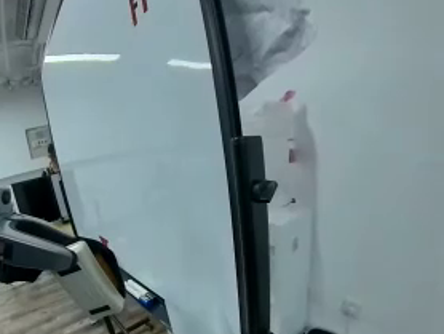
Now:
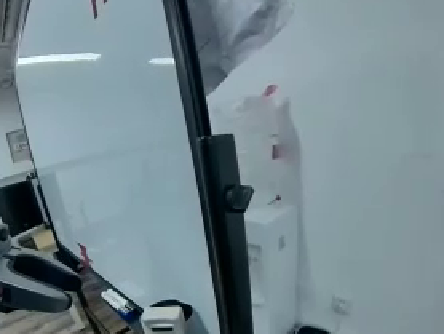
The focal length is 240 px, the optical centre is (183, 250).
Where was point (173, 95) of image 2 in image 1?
[207, 100]
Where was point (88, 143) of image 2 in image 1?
[120, 139]
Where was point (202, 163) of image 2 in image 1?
[234, 161]
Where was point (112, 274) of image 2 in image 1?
[132, 265]
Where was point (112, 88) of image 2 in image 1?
[149, 90]
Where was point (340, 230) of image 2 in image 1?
[353, 234]
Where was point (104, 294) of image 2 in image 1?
[125, 284]
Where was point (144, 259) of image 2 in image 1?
[169, 249]
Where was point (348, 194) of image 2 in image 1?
[362, 199]
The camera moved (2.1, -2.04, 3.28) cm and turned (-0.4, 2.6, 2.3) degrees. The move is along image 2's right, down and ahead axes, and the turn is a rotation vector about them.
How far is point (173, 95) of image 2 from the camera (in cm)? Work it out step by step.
In image 1: (207, 100)
Lens distortion: too large to triangulate
Depth by eye ≈ 21.6 cm
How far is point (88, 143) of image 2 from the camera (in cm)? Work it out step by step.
In image 1: (120, 139)
Lens distortion: too large to triangulate
Depth by eye ≈ 42.7 cm
